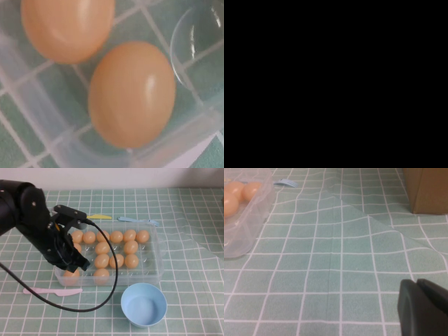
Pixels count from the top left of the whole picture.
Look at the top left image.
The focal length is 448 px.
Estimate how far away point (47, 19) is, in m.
0.196
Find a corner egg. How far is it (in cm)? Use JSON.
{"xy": [131, 95], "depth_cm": 20.4}
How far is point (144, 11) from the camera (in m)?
0.238
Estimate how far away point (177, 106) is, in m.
0.250
